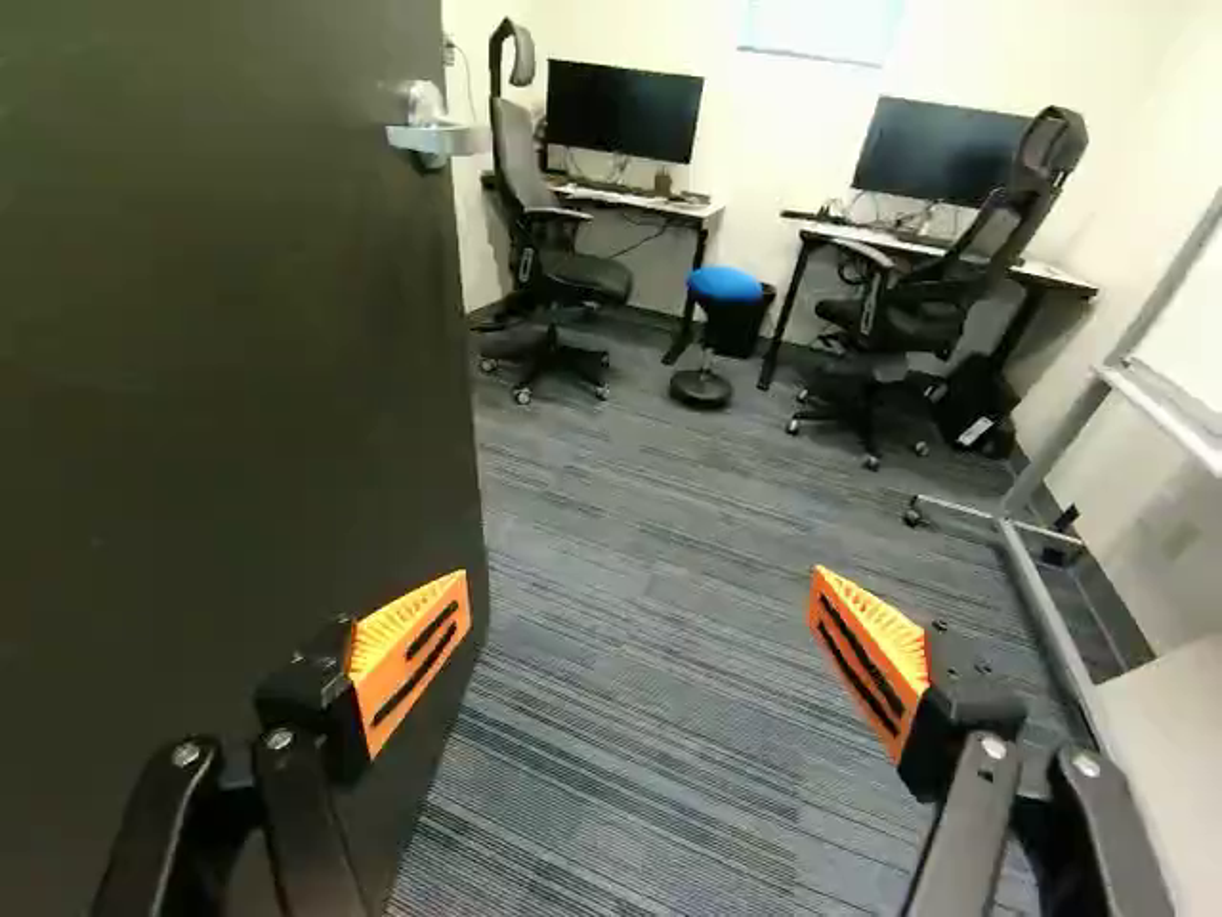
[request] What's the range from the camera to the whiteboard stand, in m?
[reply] 1.19m
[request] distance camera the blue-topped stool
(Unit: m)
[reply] 1.82m
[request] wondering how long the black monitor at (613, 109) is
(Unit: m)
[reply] 0.78m
